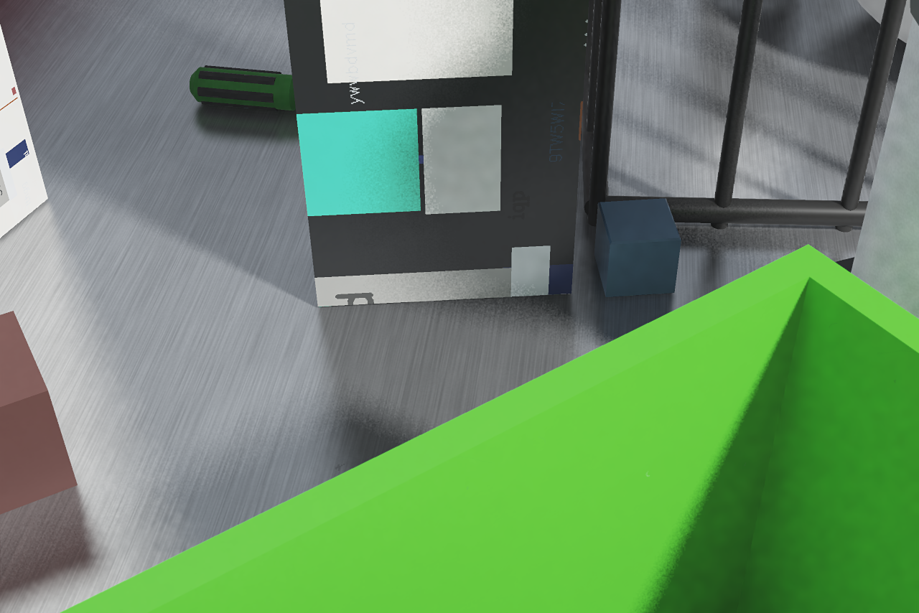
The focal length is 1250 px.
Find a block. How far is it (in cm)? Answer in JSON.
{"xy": [637, 247], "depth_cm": 42.7}
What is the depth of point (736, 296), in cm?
25.3
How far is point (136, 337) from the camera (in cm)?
42.8
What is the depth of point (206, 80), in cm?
53.2
